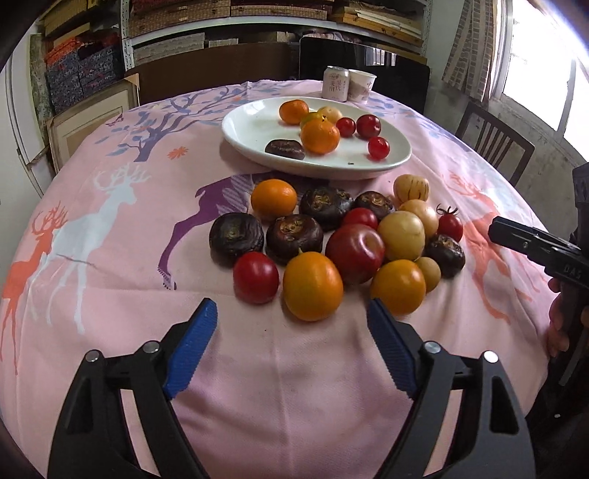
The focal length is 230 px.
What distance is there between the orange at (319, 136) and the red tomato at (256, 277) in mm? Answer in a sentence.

The 3D distance between the orange at (319, 136) and the red tomato at (256, 277) comes to 182 millimetres.

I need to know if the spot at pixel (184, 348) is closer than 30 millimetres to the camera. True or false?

false

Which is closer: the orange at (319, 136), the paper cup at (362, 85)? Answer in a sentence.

Of the orange at (319, 136) and the paper cup at (362, 85), the camera is closer to the orange.

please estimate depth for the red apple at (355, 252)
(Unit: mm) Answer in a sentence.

Looking through the camera, the red apple at (355, 252) is about 133 millimetres away.

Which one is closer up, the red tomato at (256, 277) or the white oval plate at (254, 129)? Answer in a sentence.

Of the red tomato at (256, 277) and the white oval plate at (254, 129), the camera is closer to the red tomato.

